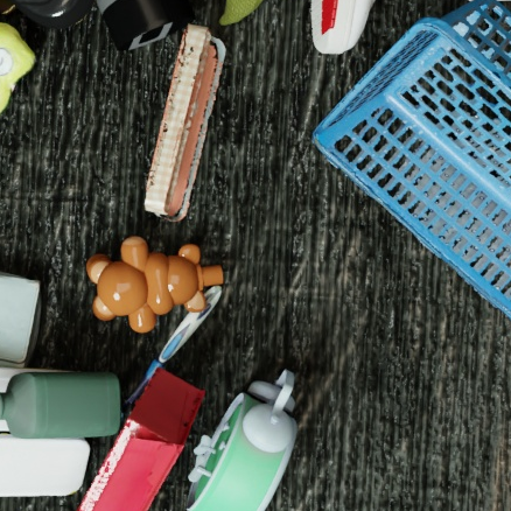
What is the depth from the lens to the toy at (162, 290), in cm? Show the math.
Edges: (87, 275), (224, 275)
True size across the view ≈ 13.4 cm
Size in pixels = 224 − 87 = 137 px
Focal length ≈ 1070 px
Depth = focal length × true size ÷ size in pixels = 1070 × 13.4 ÷ 137 = 104.7 cm
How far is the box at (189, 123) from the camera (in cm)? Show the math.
Edges: (208, 29), (162, 216)
True size across the view ≈ 18.7 cm
Size in pixels = √((208 − 162)² + (216 − 29)²) = 193 px
Depth = focal length × true size ÷ size in pixels = 1070 × 18.7 ÷ 193 = 103.7 cm
